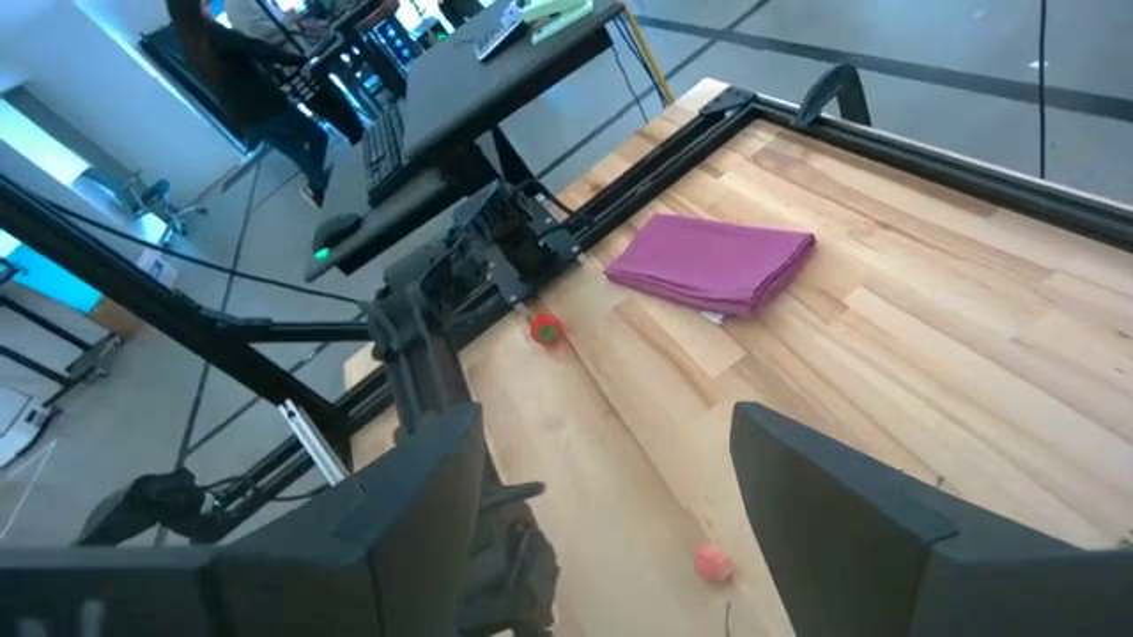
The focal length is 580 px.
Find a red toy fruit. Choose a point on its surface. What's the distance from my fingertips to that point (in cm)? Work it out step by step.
Where the fingertips would meet: at (618, 417), depth ≈ 10.9 cm
Red toy fruit: at (714, 565), depth ≈ 42.4 cm
Ahead = object depth - fingertip depth = 42.4 - 10.9 = 31.5 cm
Right of the fingertips ≈ 10.2 cm
Down from the fingertips ≈ 16.4 cm
Total distance = √(ahead² + right² + down²) = √(31.5² + 10.2² + 16.4²) = 36.9 cm
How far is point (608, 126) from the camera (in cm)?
279.7
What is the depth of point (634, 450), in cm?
54.8
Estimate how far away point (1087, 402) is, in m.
0.382
